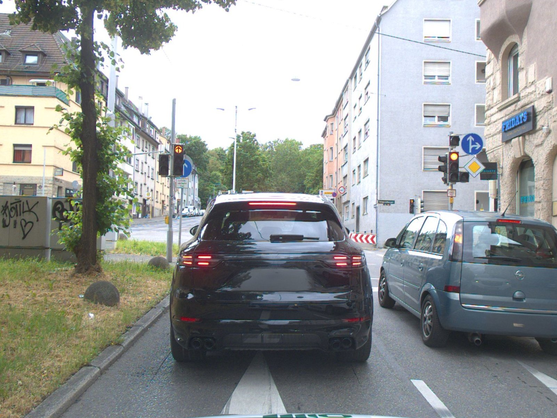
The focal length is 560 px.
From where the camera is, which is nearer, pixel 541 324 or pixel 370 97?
pixel 541 324

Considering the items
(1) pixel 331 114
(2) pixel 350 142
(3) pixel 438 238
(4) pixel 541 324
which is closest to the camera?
(4) pixel 541 324

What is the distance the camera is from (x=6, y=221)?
12.3 metres

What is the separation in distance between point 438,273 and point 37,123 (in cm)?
4584

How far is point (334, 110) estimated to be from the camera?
205ft

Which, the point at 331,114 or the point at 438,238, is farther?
the point at 331,114

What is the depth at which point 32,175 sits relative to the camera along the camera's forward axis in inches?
1814

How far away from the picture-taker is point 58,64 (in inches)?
373

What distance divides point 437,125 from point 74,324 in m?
33.3

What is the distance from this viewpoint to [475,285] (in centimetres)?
622

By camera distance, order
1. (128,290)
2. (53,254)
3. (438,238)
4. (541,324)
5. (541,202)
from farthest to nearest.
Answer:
(541,202)
(53,254)
(128,290)
(438,238)
(541,324)

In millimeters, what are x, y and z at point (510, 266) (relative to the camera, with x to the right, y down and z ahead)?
(2544, 601, 6173)

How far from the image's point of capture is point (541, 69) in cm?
1457

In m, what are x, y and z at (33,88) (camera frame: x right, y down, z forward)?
(-20.46, -9.64, 46.98)

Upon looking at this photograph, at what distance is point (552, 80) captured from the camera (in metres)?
13.9

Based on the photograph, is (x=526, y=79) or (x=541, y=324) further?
(x=526, y=79)

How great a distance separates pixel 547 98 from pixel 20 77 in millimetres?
46969

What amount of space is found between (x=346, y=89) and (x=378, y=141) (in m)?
17.6

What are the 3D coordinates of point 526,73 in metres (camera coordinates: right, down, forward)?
(6.78, -3.52, 15.32)

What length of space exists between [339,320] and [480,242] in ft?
8.16

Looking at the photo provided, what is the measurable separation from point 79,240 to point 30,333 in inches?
159

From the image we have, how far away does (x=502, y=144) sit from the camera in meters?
16.9

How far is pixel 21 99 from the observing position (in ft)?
152
